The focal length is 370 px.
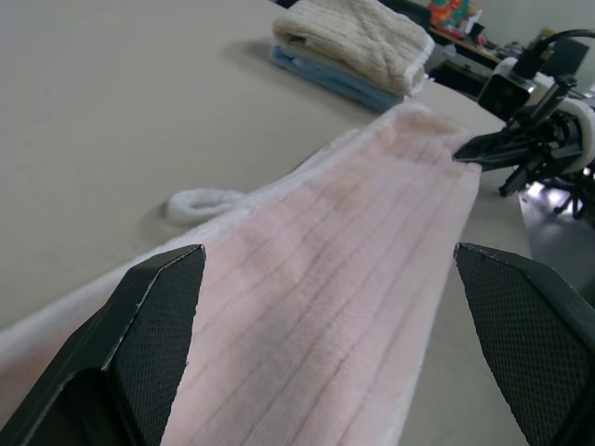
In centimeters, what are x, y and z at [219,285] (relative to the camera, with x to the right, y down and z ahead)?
(-3.2, 2.5, 14.9)

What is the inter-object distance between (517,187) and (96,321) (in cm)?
37.1

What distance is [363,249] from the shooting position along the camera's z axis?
7.78 inches

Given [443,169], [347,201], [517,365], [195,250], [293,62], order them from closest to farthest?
[517,365] < [195,250] < [347,201] < [443,169] < [293,62]

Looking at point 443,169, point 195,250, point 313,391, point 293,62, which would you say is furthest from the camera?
point 293,62

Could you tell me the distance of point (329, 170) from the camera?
240 millimetres

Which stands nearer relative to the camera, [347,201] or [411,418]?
[411,418]

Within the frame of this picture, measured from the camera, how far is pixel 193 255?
96mm

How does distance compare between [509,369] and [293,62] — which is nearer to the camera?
[509,369]

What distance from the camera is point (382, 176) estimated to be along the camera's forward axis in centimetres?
26.6

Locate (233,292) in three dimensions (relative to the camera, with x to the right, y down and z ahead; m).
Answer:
(-0.026, 0.027, 0.150)

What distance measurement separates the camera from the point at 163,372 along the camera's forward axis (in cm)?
7.3

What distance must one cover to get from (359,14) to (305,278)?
37.7cm

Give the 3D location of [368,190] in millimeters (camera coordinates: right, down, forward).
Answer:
(47, -23, 244)

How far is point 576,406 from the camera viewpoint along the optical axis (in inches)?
2.37

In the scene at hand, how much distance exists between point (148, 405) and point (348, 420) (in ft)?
0.285

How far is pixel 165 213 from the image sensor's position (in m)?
0.182

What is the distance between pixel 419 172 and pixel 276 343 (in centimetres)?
19.9

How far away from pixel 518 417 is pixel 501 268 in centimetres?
3.0

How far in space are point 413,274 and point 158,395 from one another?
16.1cm

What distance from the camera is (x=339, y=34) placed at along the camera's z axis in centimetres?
38.9

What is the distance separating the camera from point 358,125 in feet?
1.222

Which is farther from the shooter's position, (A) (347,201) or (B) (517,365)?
(A) (347,201)
